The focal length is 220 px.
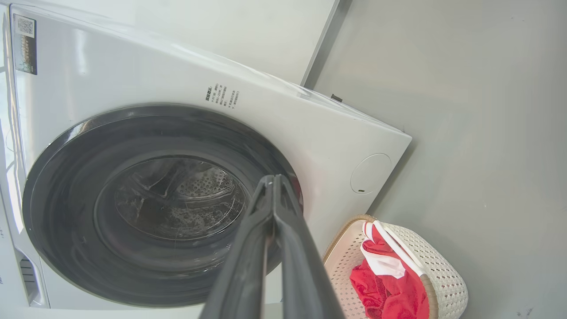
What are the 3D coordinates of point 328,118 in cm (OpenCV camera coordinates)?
(8.8, -11.6, 43.3)

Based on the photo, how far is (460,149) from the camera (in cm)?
44.5

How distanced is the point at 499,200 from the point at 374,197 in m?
0.244

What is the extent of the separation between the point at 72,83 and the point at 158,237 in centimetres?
34.8

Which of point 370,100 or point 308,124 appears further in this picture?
point 370,100

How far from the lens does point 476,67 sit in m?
0.444

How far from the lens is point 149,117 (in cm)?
33.0

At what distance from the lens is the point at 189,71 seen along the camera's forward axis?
330mm

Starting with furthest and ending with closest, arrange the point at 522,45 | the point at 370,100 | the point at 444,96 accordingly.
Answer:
the point at 370,100, the point at 444,96, the point at 522,45

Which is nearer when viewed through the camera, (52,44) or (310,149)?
(52,44)

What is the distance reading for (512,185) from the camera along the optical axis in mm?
358

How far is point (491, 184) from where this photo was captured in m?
0.387

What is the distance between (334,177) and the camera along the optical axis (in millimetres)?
504

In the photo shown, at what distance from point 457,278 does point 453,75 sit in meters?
0.431

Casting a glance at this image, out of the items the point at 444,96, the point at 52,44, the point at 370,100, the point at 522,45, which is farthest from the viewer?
the point at 370,100

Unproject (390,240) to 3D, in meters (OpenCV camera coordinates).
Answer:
(0.190, 0.114, 0.394)

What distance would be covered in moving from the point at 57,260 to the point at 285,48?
3.153ft

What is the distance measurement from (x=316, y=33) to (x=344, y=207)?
0.760 m

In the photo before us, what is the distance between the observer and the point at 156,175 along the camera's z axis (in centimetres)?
42.5

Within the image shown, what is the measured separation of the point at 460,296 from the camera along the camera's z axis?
0.362 metres

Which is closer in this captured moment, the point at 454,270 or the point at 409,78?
the point at 454,270

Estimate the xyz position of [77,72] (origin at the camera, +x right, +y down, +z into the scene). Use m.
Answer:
(-0.287, -0.146, 0.291)

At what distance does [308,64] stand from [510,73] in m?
0.723
